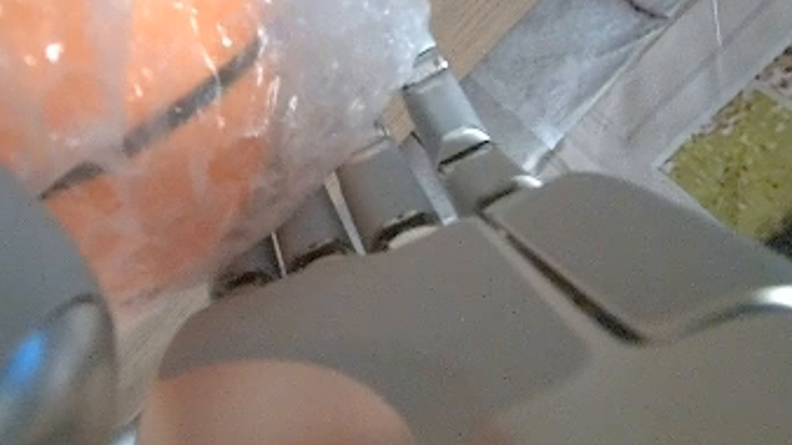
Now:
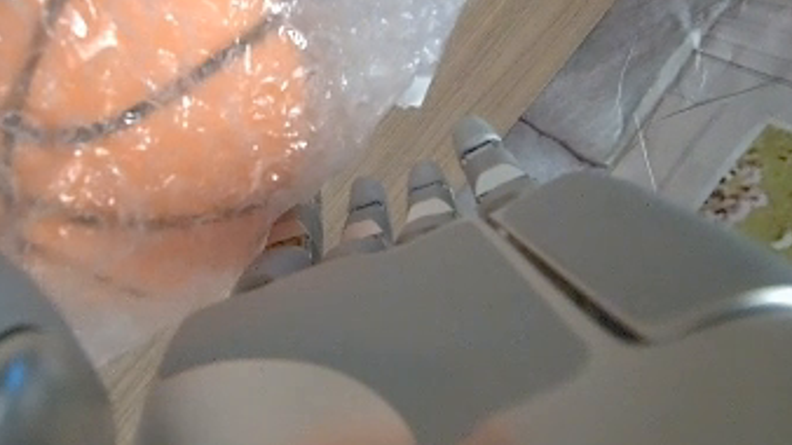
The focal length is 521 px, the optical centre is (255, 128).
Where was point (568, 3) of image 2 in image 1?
out of view
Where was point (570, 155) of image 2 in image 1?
[627, 5]
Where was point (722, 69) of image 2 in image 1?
out of view
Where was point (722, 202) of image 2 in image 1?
out of view
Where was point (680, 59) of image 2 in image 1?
out of view
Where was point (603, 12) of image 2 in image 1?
out of view
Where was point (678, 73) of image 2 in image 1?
out of view
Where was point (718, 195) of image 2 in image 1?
out of view
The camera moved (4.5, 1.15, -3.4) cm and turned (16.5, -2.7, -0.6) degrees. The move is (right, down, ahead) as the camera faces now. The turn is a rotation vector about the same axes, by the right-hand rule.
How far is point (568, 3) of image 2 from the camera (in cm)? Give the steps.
Same point in image 1: out of view, so can't triangulate
Estimated depth ≈ 39.3 cm
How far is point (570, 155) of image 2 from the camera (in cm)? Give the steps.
Same point in image 1: (627, 5)
Lens distortion: small, but non-square pixels can throw off triangulation
Estimated depth ≈ 41.5 cm
